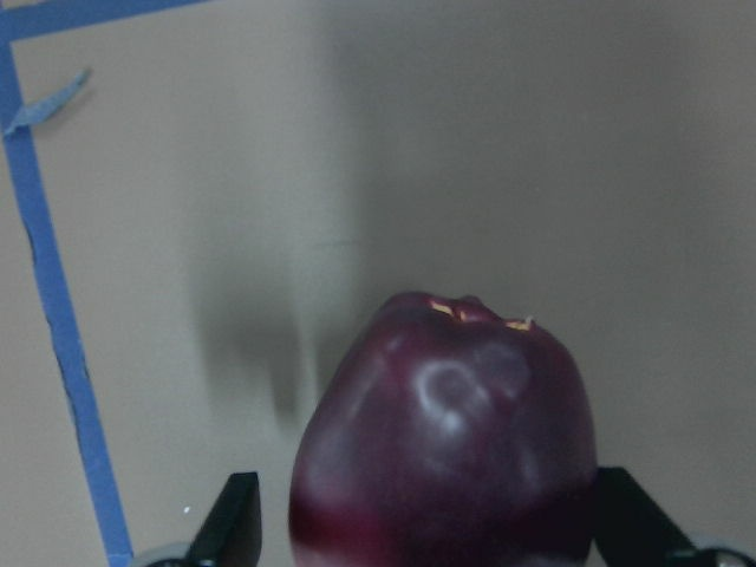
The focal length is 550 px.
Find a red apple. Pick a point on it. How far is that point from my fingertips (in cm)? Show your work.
Where the fingertips would meet: pixel (423, 482), depth ≈ 16.0 cm
Red apple: pixel (447, 454), depth ≈ 13.5 cm
Ahead = object depth - fingertip depth = 13.5 - 16.0 = -2.5 cm
Right of the fingertips ≈ 0.4 cm
Down from the fingertips ≈ -1.6 cm
Straight-line distance = √(ahead² + right² + down²) = √((-2.5)² + 0.4² + (-1.6)²) = 3.0 cm
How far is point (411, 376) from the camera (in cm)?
14.0
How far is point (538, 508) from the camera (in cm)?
13.7
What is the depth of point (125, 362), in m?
0.181
